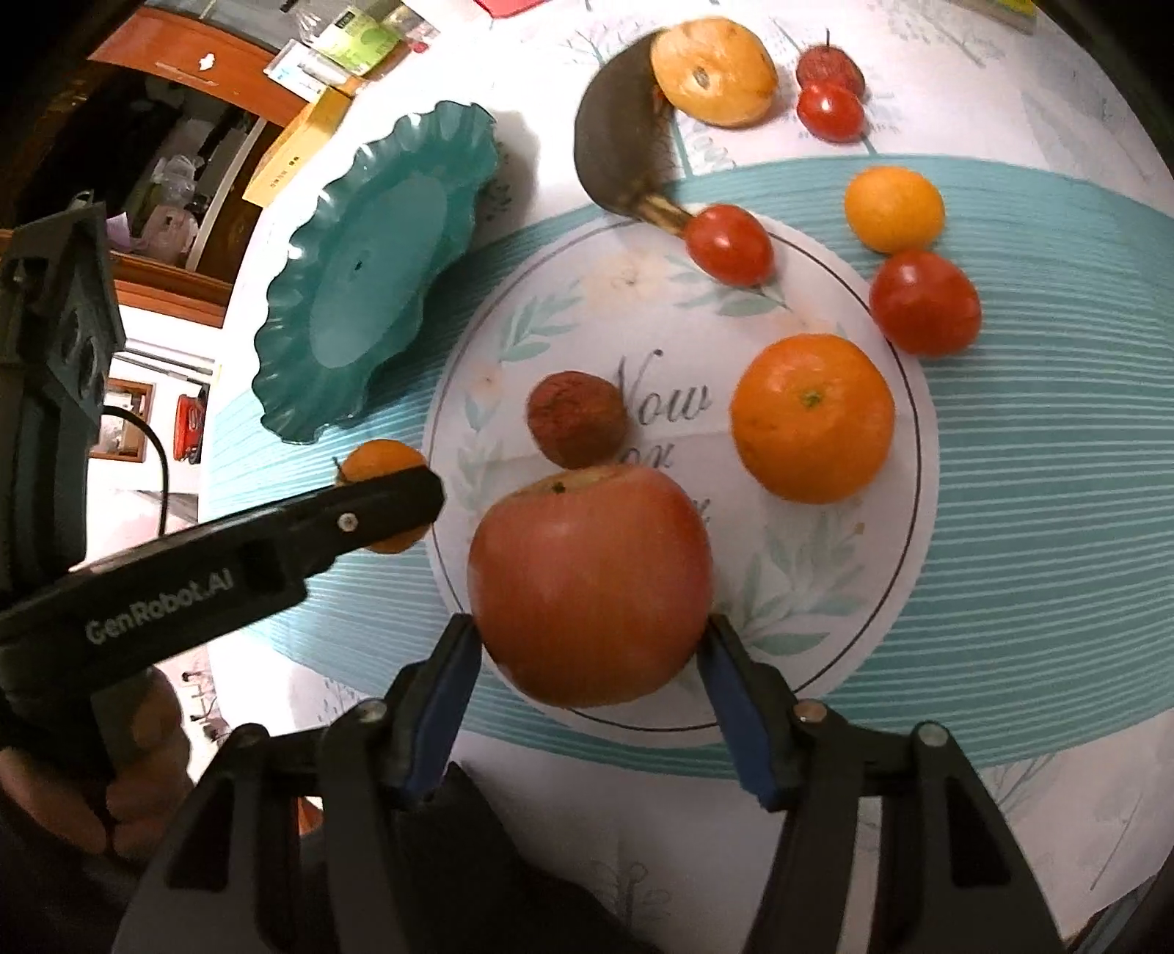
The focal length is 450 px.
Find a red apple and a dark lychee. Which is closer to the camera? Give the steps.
Red apple: pixel (591, 584), depth: about 9.1 cm
Dark lychee: pixel (577, 419), depth: about 13.5 cm
Compare the depths: 9.1 < 13.5
Answer: red apple
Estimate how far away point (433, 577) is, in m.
0.192
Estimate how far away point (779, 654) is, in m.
0.126
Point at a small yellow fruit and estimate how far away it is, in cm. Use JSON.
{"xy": [894, 210], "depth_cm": 9.0}
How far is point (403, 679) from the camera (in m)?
0.087
